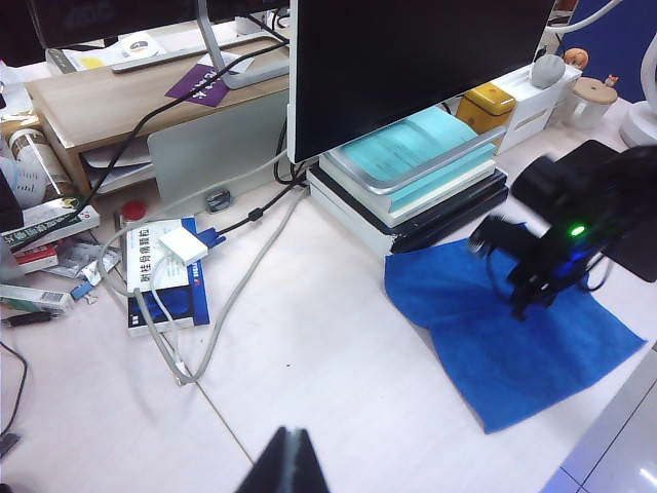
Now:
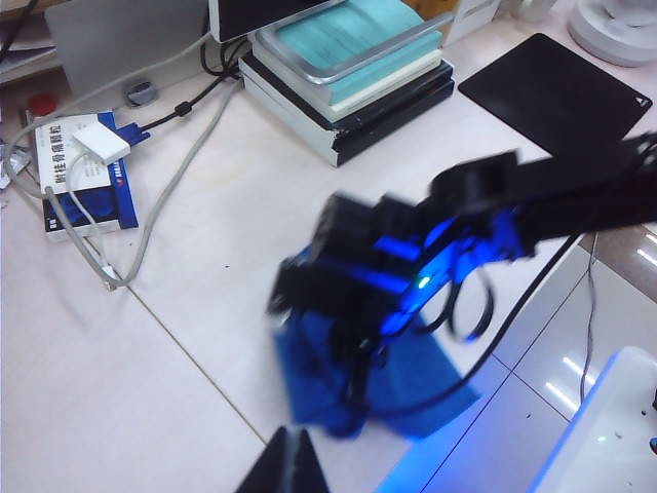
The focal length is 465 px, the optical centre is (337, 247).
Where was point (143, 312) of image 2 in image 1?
[208, 409]
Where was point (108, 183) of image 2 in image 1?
[186, 282]
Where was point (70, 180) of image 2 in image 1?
[153, 279]
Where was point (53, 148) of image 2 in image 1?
[141, 250]
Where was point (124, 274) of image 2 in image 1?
[194, 370]
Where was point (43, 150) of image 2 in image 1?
[132, 251]
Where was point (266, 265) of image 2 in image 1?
[325, 365]
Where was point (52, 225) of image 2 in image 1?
[134, 321]
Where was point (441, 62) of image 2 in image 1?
[495, 170]
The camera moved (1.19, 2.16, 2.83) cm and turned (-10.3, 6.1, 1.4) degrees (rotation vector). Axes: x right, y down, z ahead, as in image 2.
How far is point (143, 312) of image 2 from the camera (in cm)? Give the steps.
In image 1: (208, 409)
Lens distortion: small
With the camera's turn undone = (208, 409) rotated by (10.3, -6.1, -1.4) degrees = (163, 327)
Parallax in x = 163 − 143 = 20 px
Pixels from centre = 163 − 337 = -174 px
Depth = (focal length × move right − pixels from centre × move ahead) ÷ parallax = (465 × 1.19 − (-174) × 2.83) ÷ 20 = (553.35 − (-492.42)) ÷ 20 = 1045.77 ÷ 20 = 52.3 cm
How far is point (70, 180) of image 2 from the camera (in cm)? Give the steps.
In image 1: (153, 279)
Lens distortion: small
With the camera's turn undone = (153, 279) rotated by (10.3, -6.1, -1.4) degrees = (92, 200)
Parallax in x = 92 − 70 = 22 px
Pixels from centre = 92 − 337 = -245 px
Depth = (focal length × move right − pixels from centre × move ahead) ÷ parallax = (465 × 1.19 − (-245) × 2.83) ÷ 22 = (553.35 − (-693.35)) ÷ 22 = 1246.7 ÷ 22 = 56.7 cm
